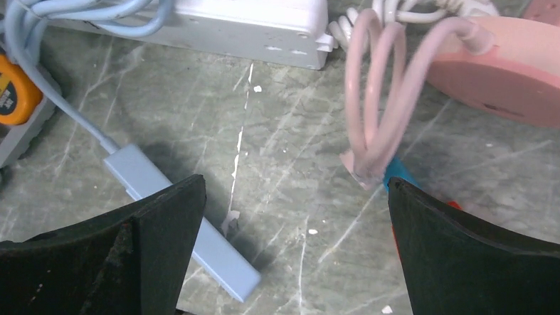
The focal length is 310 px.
<question>If the photo were read like a map with north at the top, which of the tape measure near (21, 96) or the blue plug near (398, 168) would be further north?</question>
<answer>the tape measure</answer>
<question>If you numbered the blue plug near (398, 168) and the tape measure near (21, 96) from left to right, which would get number 1: the tape measure near (21, 96) or the blue plug near (398, 168)?</question>
<answer>the tape measure</answer>
<question>To tow the tape measure near (21, 96) toward the nearer side edge of the picture, do you pull it right?</question>
<answer>no</answer>
<question>Which side border of the image, left or right, has less space between it and the blue plug near (398, 168)?</question>
<answer>right</answer>
